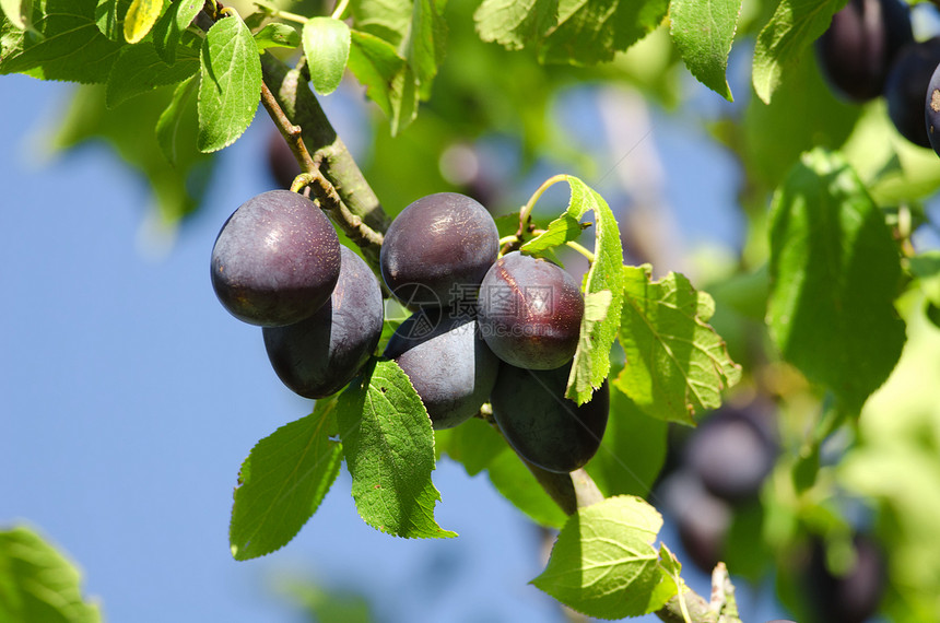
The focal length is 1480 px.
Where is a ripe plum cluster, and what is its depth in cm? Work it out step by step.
Pixel: (441, 331)
Endpoints: (218, 239), (608, 390)
Span in pixels = √((608 - 218)² + (390 - 239)²) = 418 px
Actual span ≈ 11.1 cm
Depth = focal length × actual span / span in pixels = 1480 × 11.1 / 418 = 39.3 cm
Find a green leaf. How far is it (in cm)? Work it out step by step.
Pixel: (833, 280)
Endpoints: (813, 151), (853, 409)
Span in pixels = √((853 - 813)² + (409 - 151)²) = 261 px
Actual span ≈ 8.6 cm
Depth = focal length × actual span / span in pixels = 1480 × 8.6 / 261 = 48.8 cm
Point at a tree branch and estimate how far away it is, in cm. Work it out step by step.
Pixel: (325, 155)
Endpoints: (266, 53), (377, 256)
Span in pixels = √((377 - 266)² + (256 - 53)²) = 231 px
Actual span ≈ 6.5 cm
Depth = focal length × actual span / span in pixels = 1480 × 6.5 / 231 = 41.6 cm
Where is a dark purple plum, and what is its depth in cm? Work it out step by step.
Pixel: (330, 334)
Endpoints: (290, 388), (374, 274)
Span in pixels = √((374 - 290)² + (388 - 274)²) = 142 px
Actual span ≈ 3.7 cm
Depth = focal length × actual span / span in pixels = 1480 × 3.7 / 142 = 38.6 cm
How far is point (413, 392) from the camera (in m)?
0.384
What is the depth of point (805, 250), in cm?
49.8
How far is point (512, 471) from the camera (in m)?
0.477
